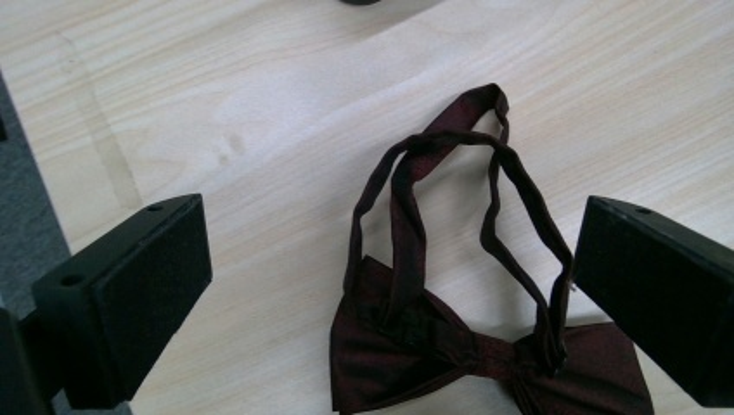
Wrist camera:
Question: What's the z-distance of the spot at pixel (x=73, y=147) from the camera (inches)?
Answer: 6.5 inches

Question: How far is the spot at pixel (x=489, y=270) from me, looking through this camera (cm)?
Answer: 15.9 centimeters

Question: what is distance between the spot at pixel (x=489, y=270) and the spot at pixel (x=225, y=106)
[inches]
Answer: 5.3 inches

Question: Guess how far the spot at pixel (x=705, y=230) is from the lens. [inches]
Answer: 6.3 inches

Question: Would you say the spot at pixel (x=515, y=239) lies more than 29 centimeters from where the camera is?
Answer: no

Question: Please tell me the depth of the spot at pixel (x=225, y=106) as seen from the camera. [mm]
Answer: 166 millimeters

